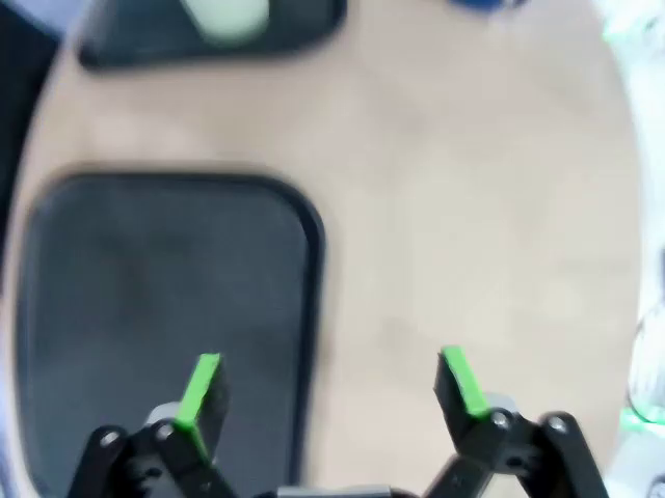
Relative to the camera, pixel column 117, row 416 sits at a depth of 251 mm.
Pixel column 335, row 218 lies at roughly 272 mm from the camera.
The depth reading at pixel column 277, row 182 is 265 mm.
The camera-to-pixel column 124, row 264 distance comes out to 263 mm.
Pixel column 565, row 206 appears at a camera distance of 278 mm.
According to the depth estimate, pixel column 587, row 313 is 270 mm from the camera.
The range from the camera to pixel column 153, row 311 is 260 mm.
